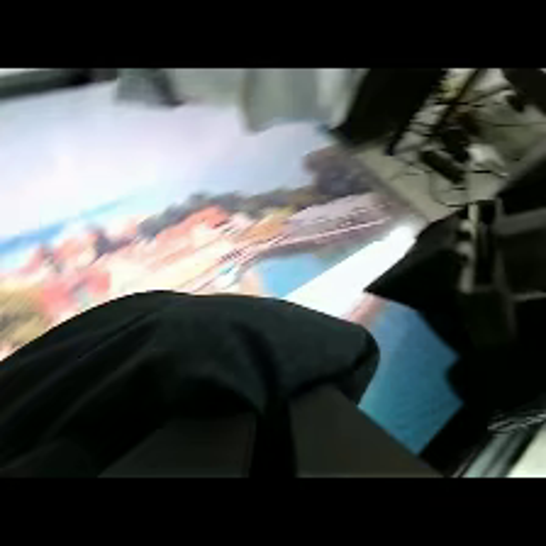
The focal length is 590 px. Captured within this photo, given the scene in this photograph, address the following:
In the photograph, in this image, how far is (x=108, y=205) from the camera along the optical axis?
849 mm

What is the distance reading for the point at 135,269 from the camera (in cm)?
78.4

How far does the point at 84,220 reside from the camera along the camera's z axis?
0.81 metres

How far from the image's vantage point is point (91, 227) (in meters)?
0.81

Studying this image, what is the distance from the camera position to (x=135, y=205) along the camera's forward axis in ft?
2.84
